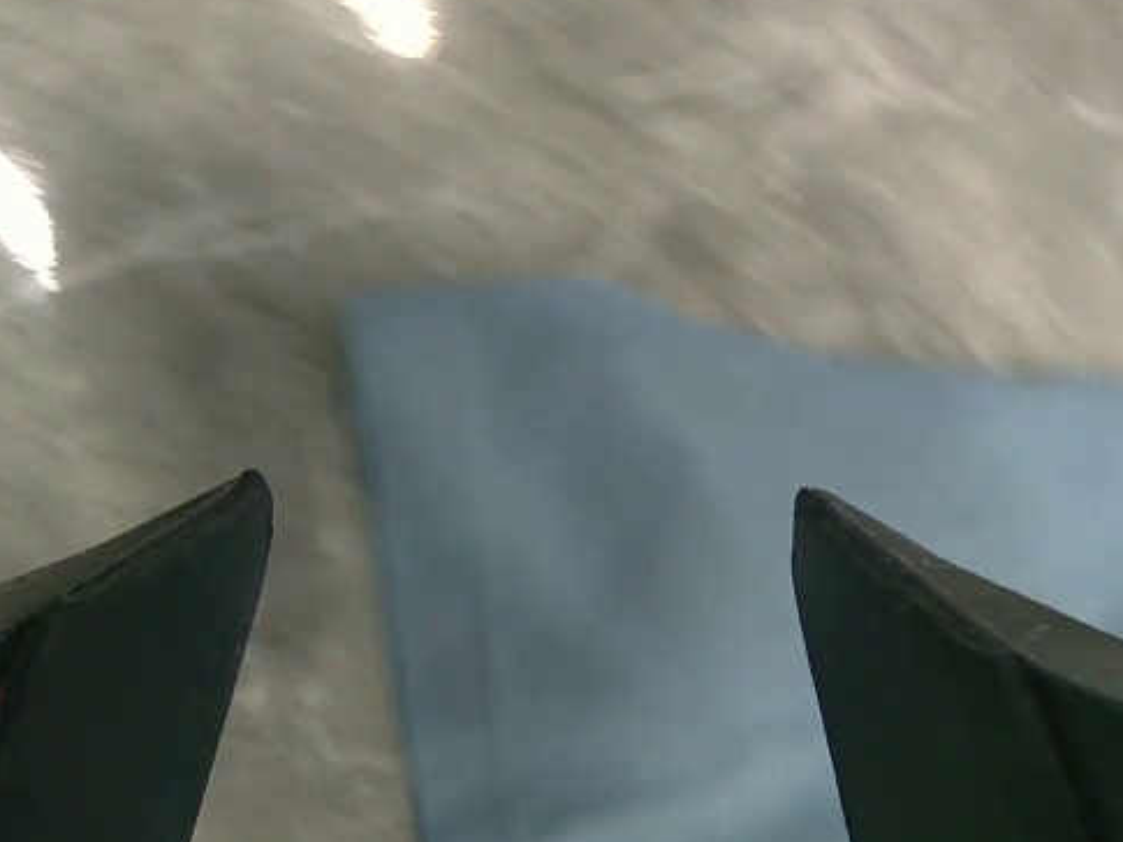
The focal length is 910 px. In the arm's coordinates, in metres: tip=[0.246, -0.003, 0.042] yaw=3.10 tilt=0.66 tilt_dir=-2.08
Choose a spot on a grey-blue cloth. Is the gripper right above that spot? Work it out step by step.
Grey-blue cloth: at (591, 459)
Going straight down, the gripper lands at: (478, 438)
Error right in the picture ≈ 0.024 m
Error up in the picture ≈ -0.008 m
Picture right, in the arm's axes = (cos(yaw), sin(yaw)) = (cos(3.10), sin(3.10)) = (-0.999, 0.042)
Picture up, in the arm's axes = (-sin(yaw), cos(yaw)) = (-0.042, -0.999)
Move = error right × picture right + error up × picture up = 0.024 × (-0.999, 0.042) + (-0.008) × (-0.042, -0.999) = (-0.024, 0.009) m
Target = tip + move = (0.246, -0.003) + (-0.024, 0.009) = (0.222, 0.006) m
Length of the move = √((-0.024)² + 0.009²) = 0.026 m
Lined up (within 0.02 m)? 0.026 ≥ 0.02, so no
